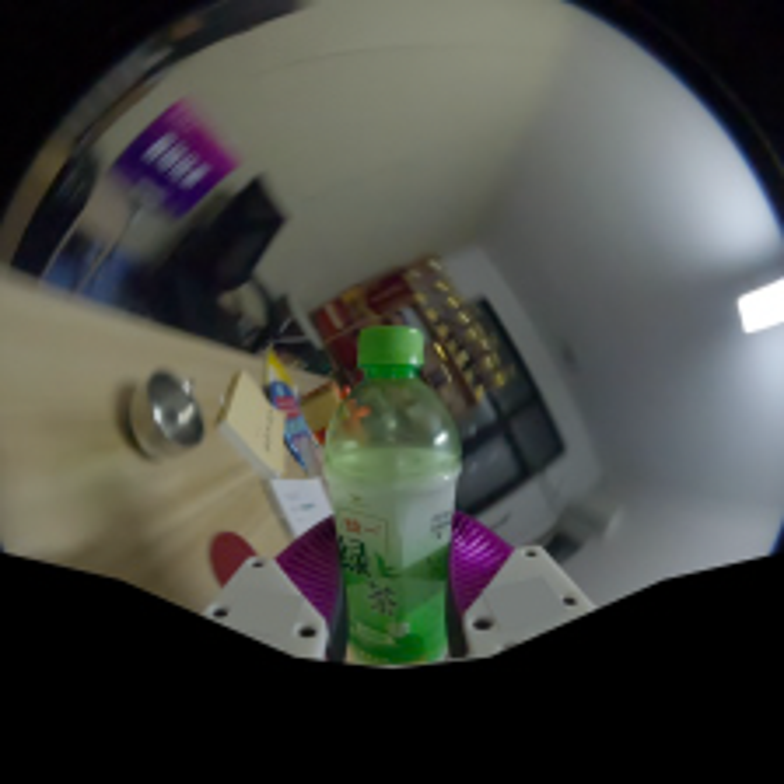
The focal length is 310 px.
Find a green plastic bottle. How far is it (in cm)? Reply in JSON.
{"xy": [393, 491], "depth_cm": 9.5}
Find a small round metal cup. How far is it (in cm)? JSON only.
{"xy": [166, 411], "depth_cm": 24.1}
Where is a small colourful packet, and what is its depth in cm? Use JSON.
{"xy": [292, 414], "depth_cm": 72.6}
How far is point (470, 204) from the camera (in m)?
2.532
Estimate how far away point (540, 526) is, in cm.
353.9
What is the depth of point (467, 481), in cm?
355.4
